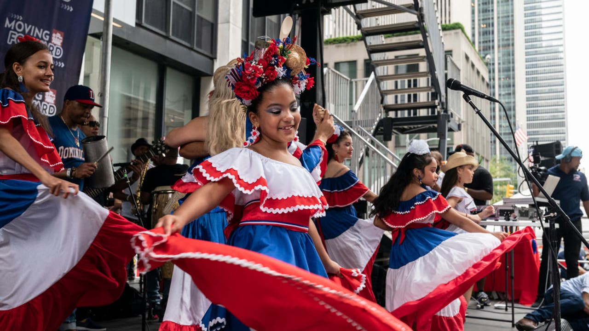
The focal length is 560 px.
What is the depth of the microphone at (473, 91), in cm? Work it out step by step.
Edge pixels: (445, 83), (498, 100)
Physical span across the view ≈ 37.8 cm
Span in the image = √((498 - 445)² + (100 - 83)²) = 56 px
Depth = focal length · physical span / span in the image = 560 · 37.8 / 56 = 378.0 cm
